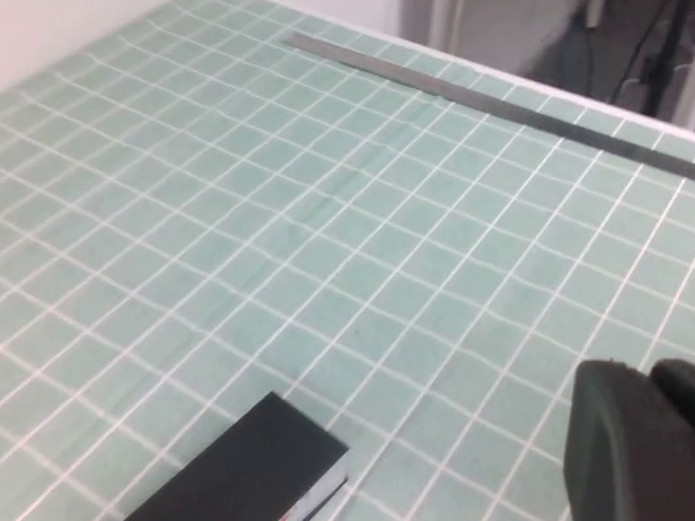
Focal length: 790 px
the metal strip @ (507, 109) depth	78.7 cm
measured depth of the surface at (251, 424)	47.8 cm
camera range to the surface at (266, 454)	46.4 cm
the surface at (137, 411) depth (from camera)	52.8 cm
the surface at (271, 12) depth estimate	92.0 cm
